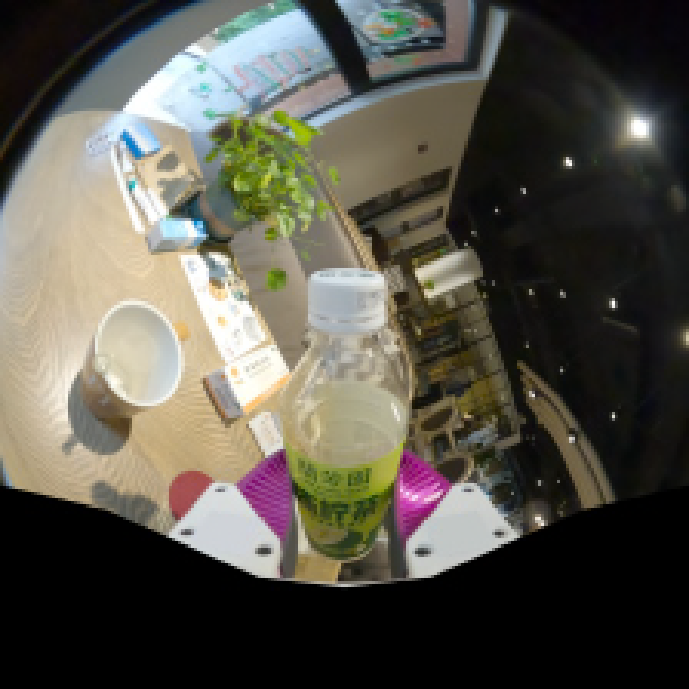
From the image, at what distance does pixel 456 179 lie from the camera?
338.1 cm

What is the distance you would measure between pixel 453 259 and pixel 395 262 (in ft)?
4.78

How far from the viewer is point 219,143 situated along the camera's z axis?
1.203 feet

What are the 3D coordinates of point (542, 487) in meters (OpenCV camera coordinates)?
(4.586, 3.369, 4.199)

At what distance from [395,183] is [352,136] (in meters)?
1.41

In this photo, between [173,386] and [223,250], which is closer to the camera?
[173,386]

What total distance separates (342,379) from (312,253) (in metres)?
1.41

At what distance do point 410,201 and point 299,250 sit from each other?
11.748 ft

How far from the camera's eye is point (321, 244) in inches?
54.25

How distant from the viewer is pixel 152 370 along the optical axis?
0.21 metres

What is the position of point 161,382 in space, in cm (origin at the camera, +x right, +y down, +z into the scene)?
(-16.6, 3.6, 19.8)

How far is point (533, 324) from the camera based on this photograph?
3641 mm

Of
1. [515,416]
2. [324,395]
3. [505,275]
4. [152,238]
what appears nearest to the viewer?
[324,395]

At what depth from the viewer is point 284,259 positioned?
1258 millimetres

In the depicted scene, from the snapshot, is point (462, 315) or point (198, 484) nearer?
point (198, 484)

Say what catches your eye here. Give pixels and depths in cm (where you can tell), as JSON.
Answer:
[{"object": "white cup", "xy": [136, 352], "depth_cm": 20.2}, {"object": "leafy green plant", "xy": [272, 170], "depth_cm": 38.2}, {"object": "green label", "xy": [346, 502], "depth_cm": 9.5}, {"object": "wooden table", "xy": [78, 216]}, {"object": "clear plastic water bottle", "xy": [346, 416]}]

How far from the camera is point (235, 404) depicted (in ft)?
1.16

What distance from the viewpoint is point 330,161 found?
1892mm
